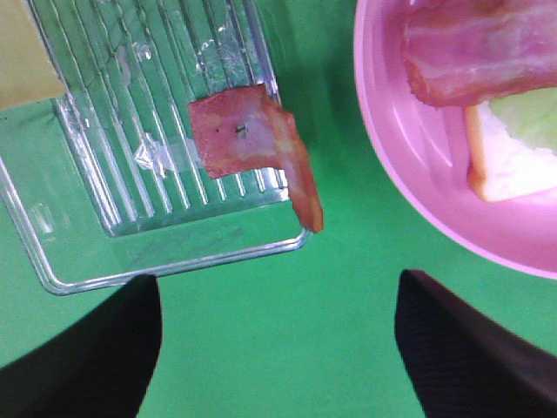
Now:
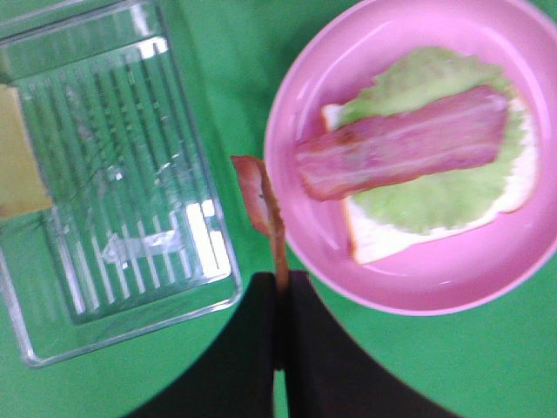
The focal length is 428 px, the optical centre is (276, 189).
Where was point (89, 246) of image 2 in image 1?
[117, 146]
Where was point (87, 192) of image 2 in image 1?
[108, 76]
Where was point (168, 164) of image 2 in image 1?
[211, 41]
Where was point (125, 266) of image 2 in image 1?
[164, 174]
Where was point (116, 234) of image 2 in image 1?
[149, 134]
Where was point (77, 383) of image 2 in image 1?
hidden
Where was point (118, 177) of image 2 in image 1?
[146, 57]
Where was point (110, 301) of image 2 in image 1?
[150, 214]
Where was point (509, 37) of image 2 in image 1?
out of view
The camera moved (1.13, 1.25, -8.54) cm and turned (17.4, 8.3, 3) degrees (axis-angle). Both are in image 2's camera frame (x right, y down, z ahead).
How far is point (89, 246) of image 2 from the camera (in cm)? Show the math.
In image 1: (117, 146)
Lens distortion: small
Without the rotation = (117, 146) rotated by (-17.4, -8.3, -3) degrees = (39, 290)
Shift in x = 39 - 89 = -50 px
Pixels from centre = 39 - 276 = -237 px
Depth = (focal length * move right - pixels from centre * move ahead) / shift = (428 * 1.13 - (-237) * (-8.54)) / (-50) = (483.64 - 2023.98) / (-50) = -1540.34 / (-50) = 30.8 cm
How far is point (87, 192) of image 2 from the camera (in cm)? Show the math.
In image 1: (108, 76)
Lens distortion: small
Without the rotation = (108, 76) rotated by (-17.4, -8.3, -3) degrees = (35, 216)
Shift in x = 35 - 87 = -52 px
Pixels from centre = 35 - 276 = -241 px
Depth = (focal length * move right - pixels from centre * move ahead) / shift = (428 * 1.13 - (-241) * (-8.54)) / (-52) = (483.64 - 2058.14) / (-52) = -1574.5 / (-52) = 30.3 cm
